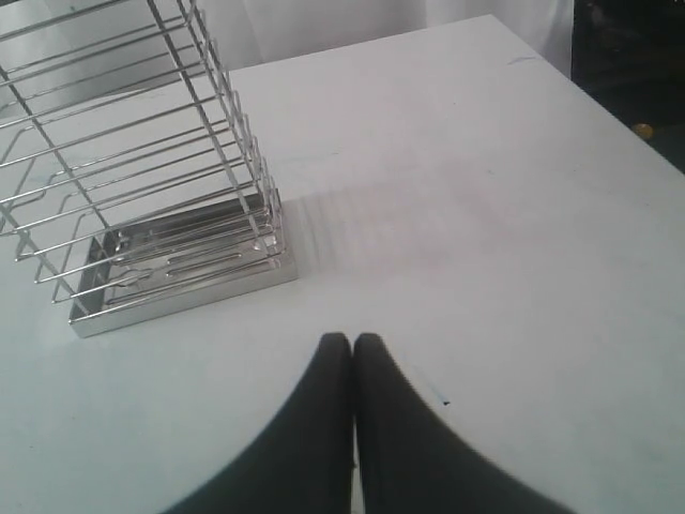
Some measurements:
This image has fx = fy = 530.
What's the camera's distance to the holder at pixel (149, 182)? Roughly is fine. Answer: 21 in
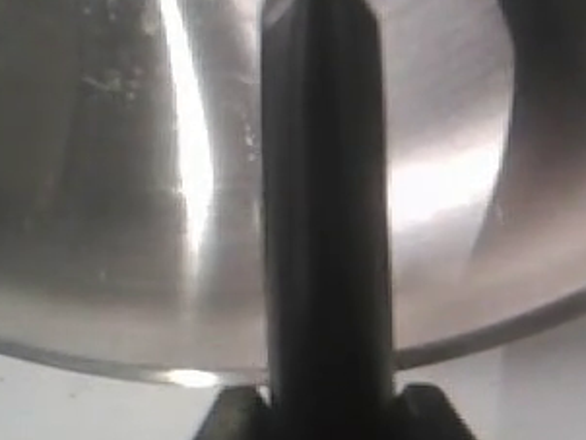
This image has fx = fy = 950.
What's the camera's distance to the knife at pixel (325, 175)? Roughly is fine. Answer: 4 in
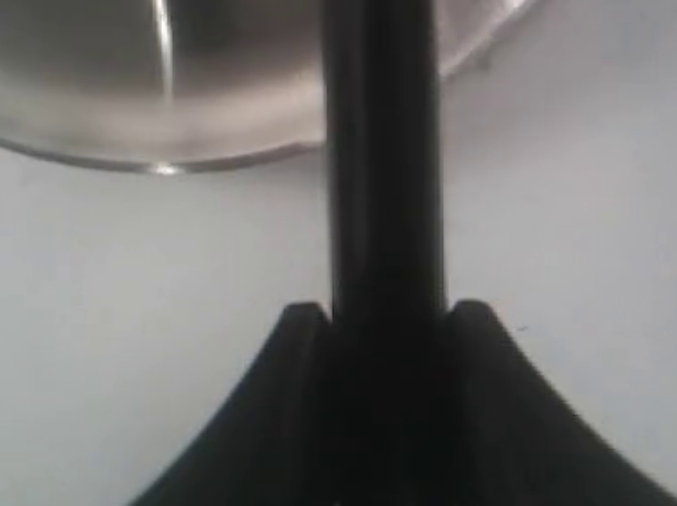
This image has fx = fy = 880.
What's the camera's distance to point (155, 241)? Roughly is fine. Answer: 9 in
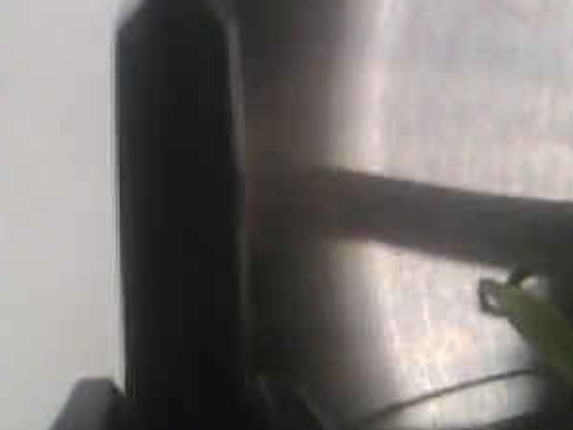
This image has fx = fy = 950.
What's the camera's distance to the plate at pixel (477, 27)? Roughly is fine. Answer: 6 in
